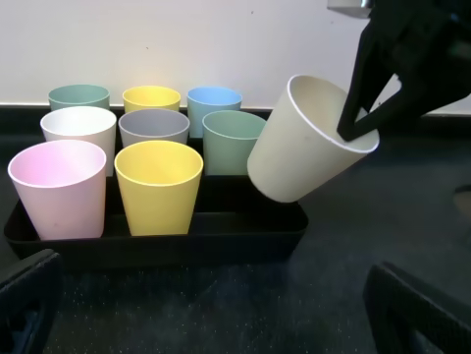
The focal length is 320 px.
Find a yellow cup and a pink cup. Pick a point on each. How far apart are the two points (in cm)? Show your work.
Yellow cup: pixel (159, 165), depth ≈ 32.9 cm
Pink cup: pixel (57, 171), depth ≈ 30.9 cm
Offset across the image ≈ 9.7 cm
Depth offset = 32.9 - 30.9 = 2.0 cm
Straight-line distance = √(offset across the image² + depth offset²) = √(9.7² + 2.0²) = 9.9 cm
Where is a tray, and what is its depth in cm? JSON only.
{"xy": [250, 241], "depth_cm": 29.2}
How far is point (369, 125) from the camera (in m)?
0.219
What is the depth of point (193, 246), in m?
0.289
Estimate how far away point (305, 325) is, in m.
0.255
